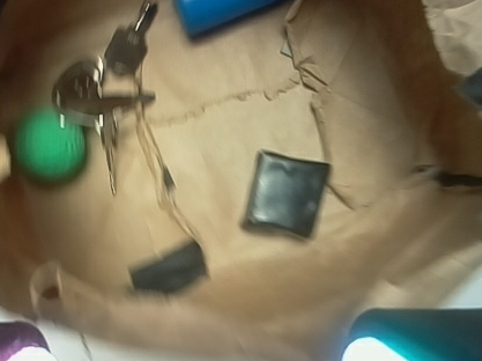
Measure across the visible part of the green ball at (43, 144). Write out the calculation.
Real size ≈ 4.2 cm
Endpoints: (18, 127), (80, 169)
Apparent size = √((80 - 18)² + (169 - 127)²) = 75 px
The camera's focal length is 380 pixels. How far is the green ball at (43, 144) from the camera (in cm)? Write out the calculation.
Distance = focal length × real size / apparent size = 380 × 4.2 / 75 = 21.3 cm
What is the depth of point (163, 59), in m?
0.249
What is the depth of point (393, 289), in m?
0.133
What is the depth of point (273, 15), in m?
0.247
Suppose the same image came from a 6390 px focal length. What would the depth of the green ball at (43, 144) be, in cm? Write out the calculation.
Distance = focal length × real size / apparent size = 6390 × 4.2 / 75 = 357.8 cm
